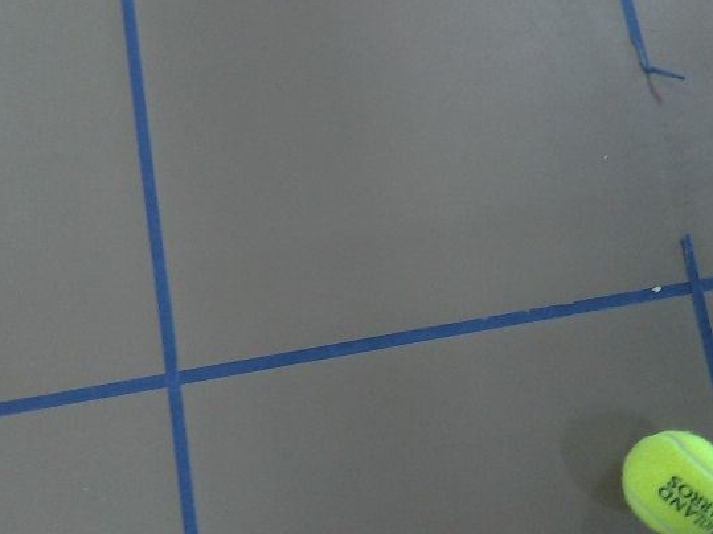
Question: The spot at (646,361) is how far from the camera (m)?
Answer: 0.474 metres.

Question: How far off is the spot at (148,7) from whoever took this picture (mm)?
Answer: 483 millimetres.

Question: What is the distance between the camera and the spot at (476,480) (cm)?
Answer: 45.5 centimetres.

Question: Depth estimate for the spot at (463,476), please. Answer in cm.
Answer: 45.4 centimetres.

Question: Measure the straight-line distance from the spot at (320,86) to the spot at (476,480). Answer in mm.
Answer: 322 millimetres.

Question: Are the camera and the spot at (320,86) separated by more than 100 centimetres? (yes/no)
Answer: No.

